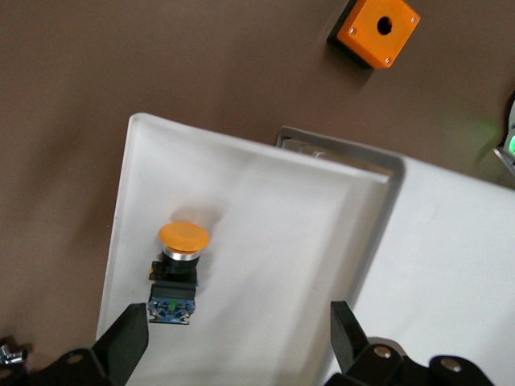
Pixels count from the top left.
- Before I do anything, I need to know how wide the small yellow-capped push button seen at x=185, y=237 is. Measure in meters. Leave out the unit.
= 0.038
- How far does the camera sit from the small yellow-capped push button seen at x=185, y=237 in meters? Leave out the unit.
= 0.243
